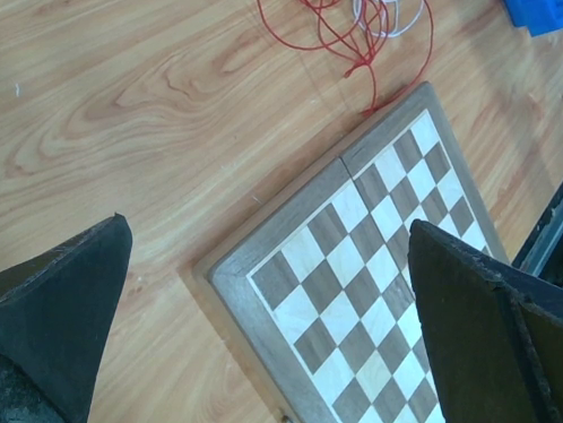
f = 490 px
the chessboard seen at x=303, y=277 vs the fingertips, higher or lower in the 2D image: lower
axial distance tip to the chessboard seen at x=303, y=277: 0.084 m
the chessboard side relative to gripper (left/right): right
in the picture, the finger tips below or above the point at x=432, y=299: above
